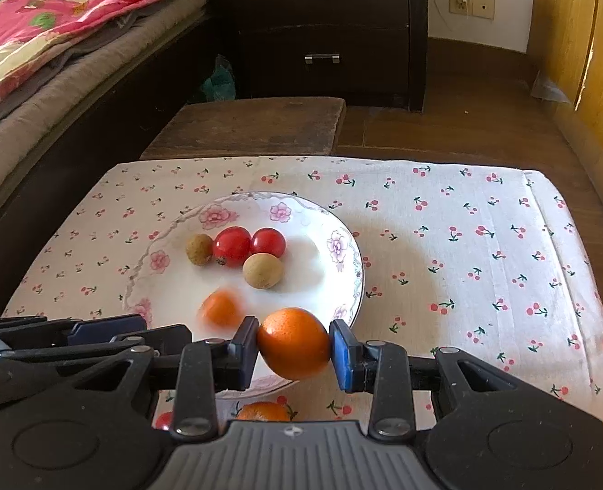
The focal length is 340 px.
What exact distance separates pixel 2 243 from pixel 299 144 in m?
0.407

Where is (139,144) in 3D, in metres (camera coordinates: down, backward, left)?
(-0.193, -0.576, 0.308)

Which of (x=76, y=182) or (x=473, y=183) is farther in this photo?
(x=76, y=182)

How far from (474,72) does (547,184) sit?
1020 millimetres

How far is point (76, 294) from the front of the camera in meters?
0.287

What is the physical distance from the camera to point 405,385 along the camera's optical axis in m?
0.073

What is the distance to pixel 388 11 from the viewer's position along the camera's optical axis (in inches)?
26.60

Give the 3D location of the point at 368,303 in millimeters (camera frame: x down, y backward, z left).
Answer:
(44, -254, -51)

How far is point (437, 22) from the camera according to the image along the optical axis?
3.134 ft

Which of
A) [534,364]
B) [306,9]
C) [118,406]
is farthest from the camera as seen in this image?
[306,9]

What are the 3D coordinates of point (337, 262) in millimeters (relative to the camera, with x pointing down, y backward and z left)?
(13, -260, -28)

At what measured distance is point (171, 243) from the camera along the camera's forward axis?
288 millimetres

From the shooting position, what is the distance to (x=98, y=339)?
0.540 ft

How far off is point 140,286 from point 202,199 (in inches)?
5.47

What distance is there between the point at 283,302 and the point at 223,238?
0.073 meters

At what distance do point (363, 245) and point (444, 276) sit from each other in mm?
75

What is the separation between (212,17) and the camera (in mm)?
743

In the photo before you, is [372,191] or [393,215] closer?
[393,215]

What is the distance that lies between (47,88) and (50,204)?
0.174 metres

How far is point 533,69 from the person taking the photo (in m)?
0.903

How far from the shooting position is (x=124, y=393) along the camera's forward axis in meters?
0.062

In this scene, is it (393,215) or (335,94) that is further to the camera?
(335,94)

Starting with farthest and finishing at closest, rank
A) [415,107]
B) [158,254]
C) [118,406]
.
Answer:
[415,107]
[158,254]
[118,406]
